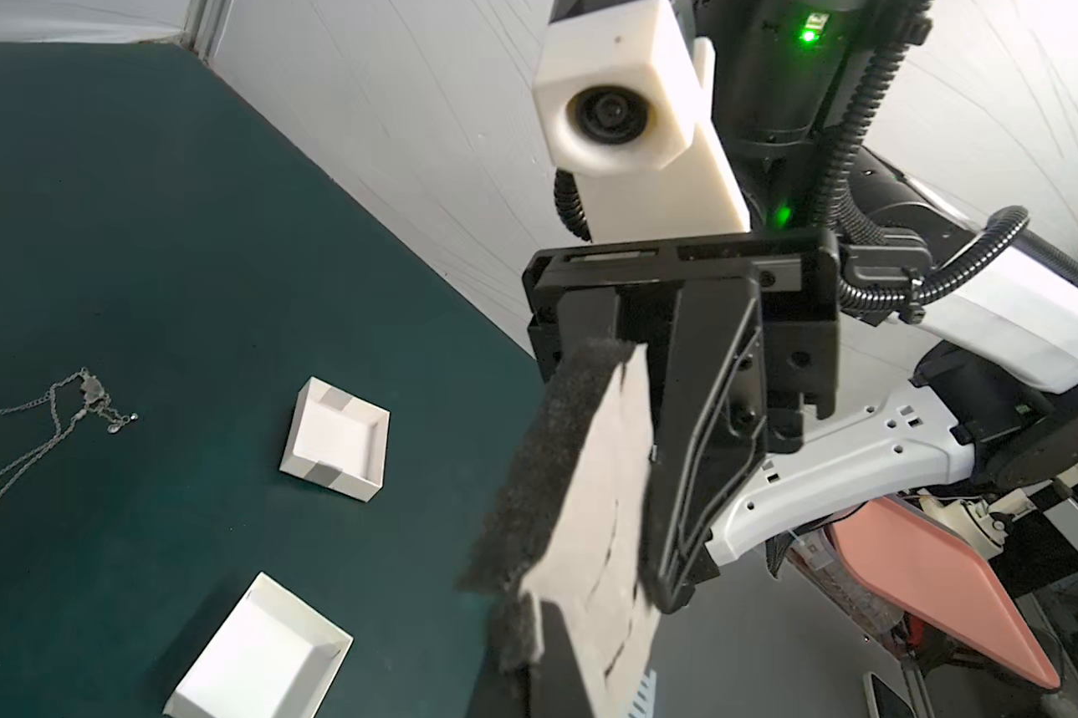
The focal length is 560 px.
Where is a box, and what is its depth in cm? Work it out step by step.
Position in the image: (256, 684)
Edge pixels: (210, 640), (316, 711)
Size in the image = √((316 - 210)² + (711 - 640)²) = 128 px
Physical size ≈ 7.5 cm
Depth = focal length · physical size / size in the image = 560 · 7.5 / 128 = 32.8 cm
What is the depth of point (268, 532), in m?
0.40
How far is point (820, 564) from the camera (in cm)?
80.3
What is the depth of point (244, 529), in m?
0.39
